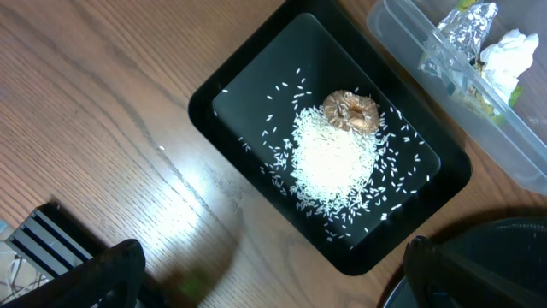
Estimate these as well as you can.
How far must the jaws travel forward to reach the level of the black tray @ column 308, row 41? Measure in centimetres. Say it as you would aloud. Twenty-six centimetres
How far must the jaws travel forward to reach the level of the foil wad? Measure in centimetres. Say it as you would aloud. Twenty-five centimetres
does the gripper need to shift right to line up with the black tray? Yes
